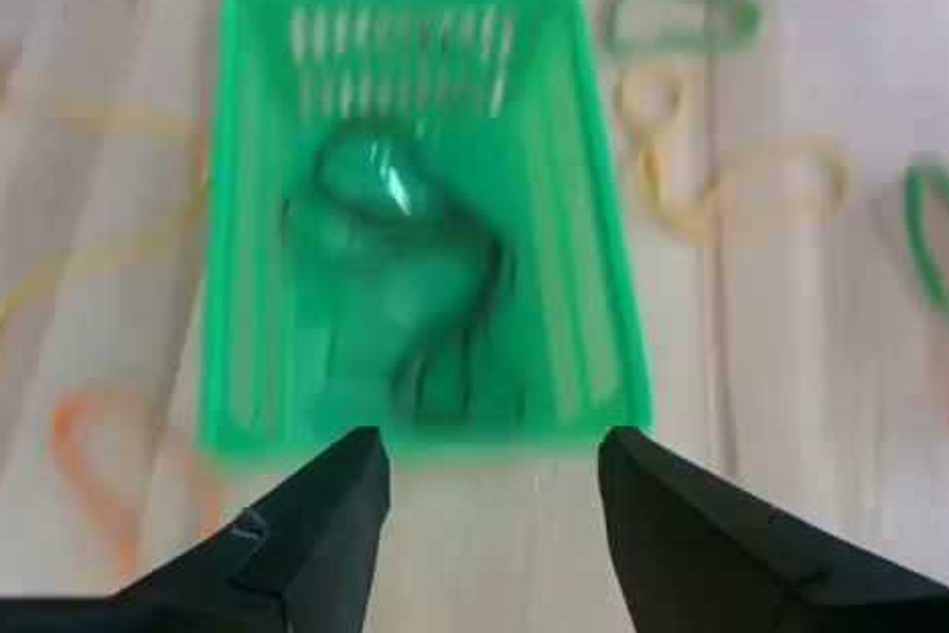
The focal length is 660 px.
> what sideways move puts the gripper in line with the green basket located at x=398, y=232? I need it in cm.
left: 2.6
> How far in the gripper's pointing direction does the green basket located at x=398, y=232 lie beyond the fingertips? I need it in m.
0.142
